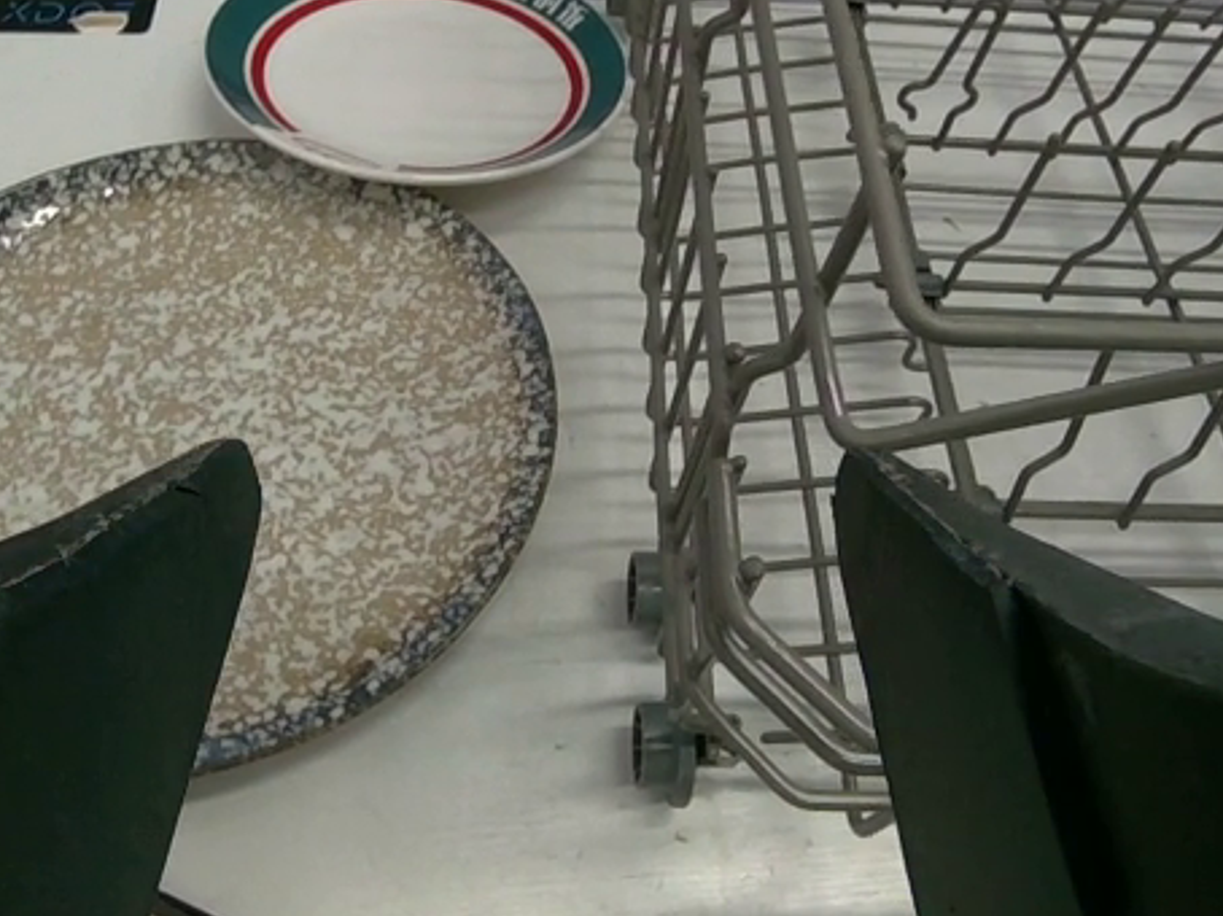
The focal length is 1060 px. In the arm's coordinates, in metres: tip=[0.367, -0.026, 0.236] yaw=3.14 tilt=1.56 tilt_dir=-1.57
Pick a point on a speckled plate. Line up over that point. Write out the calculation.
Speckled plate: at (141, 305)
Going straight down, the gripper lands at: (491, 859)
Offset right in the image ≈ -0.154 m
Offset up in the image ≈ 0.200 m
Image right, in the arm's axes = (cos(yaw), sin(yaw)) = (cos(3.14), sin(3.14)) = (-1.000, 0.002)
Image up, in the arm's axes = (-sin(yaw), cos(yaw)) = (-0.002, -1.000)
Move = offset right × image right + offset up × image up = -0.154 × (-1.000, 0.002) + 0.200 × (-0.002, -1.000) = (0.154, -0.200) m
Goal = tip + move = (0.367, -0.026) + (0.154, -0.200) = (0.521, -0.226) m
Length of the move = √(0.154² + (-0.200)²) = 0.252 m
Lined up to begin with (within 0.02 m)? 0.252 ≥ 0.02, so no
